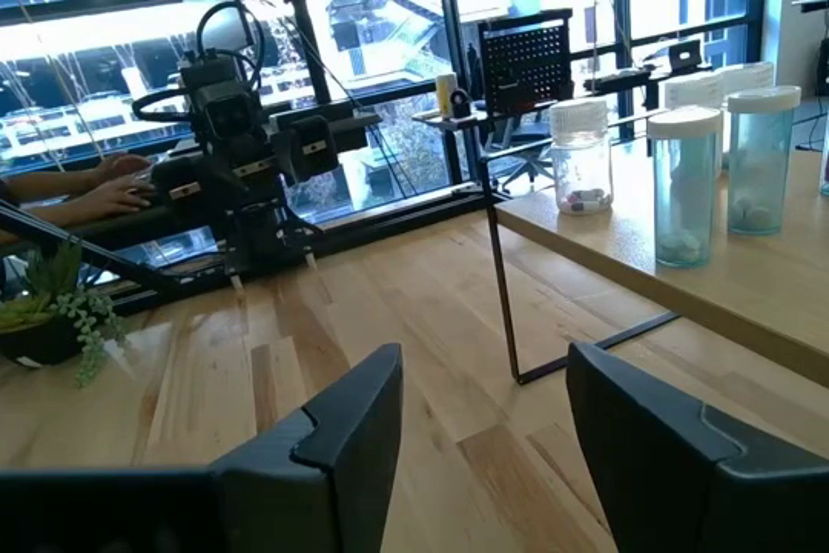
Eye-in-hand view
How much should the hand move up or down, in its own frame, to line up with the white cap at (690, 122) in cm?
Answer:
up 4.5 cm
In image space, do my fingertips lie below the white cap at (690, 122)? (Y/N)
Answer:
Y
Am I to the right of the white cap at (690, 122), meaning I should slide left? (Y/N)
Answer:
N
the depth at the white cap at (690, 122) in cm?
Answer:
18.5 cm
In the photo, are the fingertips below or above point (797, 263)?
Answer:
below
